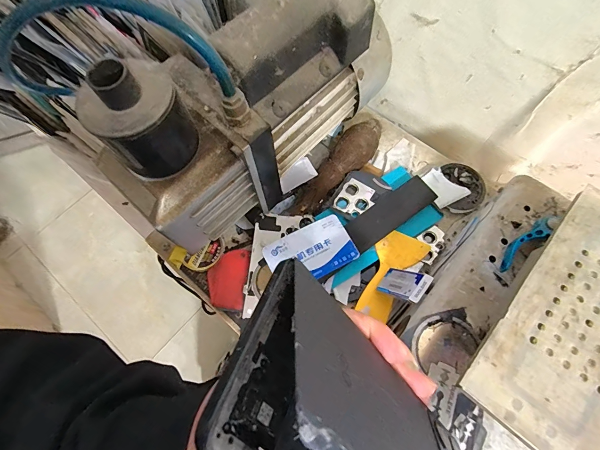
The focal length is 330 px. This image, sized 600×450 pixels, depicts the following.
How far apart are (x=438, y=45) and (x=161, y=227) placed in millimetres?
348

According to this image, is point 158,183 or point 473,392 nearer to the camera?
point 473,392

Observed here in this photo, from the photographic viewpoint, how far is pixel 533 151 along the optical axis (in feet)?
1.224

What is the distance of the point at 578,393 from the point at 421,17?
14.22 inches

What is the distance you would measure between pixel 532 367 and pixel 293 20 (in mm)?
270

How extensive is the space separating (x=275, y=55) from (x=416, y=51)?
232 millimetres

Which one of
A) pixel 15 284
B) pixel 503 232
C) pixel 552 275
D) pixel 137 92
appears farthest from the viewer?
pixel 15 284

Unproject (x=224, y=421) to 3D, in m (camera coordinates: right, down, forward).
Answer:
(-0.021, 0.056, 0.093)

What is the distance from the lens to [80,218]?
149.2cm

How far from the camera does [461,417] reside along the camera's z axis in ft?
0.735

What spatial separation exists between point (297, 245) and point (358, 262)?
6.3 centimetres

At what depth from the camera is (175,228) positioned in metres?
0.239

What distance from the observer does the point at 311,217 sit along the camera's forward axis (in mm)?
340

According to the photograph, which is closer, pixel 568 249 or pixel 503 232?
pixel 568 249

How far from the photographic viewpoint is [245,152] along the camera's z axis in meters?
0.229

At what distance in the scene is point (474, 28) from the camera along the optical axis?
0.327 metres

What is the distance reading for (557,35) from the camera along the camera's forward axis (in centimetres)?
28.5

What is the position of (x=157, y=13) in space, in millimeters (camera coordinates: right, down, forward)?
(-71, -106, 163)

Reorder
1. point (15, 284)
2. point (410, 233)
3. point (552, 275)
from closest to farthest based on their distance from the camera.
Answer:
point (552, 275) → point (410, 233) → point (15, 284)

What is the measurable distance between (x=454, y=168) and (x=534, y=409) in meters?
0.262

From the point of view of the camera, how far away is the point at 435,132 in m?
0.452

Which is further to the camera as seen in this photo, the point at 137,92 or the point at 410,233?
the point at 410,233

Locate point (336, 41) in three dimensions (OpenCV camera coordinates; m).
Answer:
(0.029, -0.146, 0.259)
